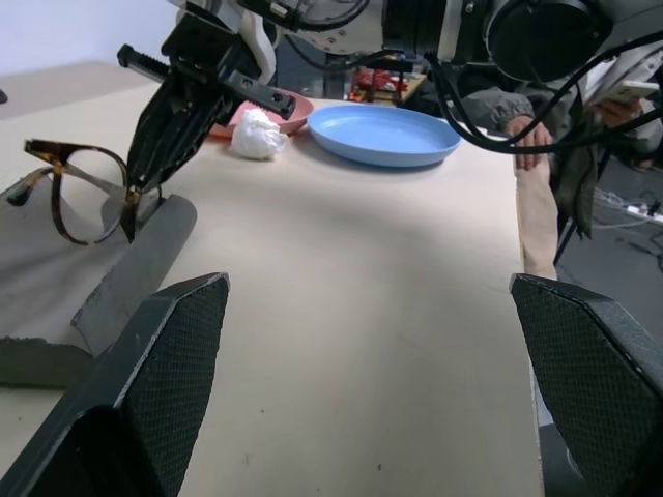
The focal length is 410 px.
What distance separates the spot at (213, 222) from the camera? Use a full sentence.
The z-distance from the camera to the spot at (213, 222) is 13 in.

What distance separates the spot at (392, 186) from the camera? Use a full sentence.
The z-distance from the camera to the spot at (392, 186) is 17 in.

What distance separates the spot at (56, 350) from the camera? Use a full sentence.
The z-distance from the camera to the spot at (56, 350) is 7 in.

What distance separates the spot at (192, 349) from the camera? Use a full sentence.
The z-distance from the camera to the spot at (192, 349) is 3 in.

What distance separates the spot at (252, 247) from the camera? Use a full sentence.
The z-distance from the camera to the spot at (252, 247) is 12 in.

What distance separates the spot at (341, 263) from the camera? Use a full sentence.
The z-distance from the camera to the spot at (341, 263) is 12 in.

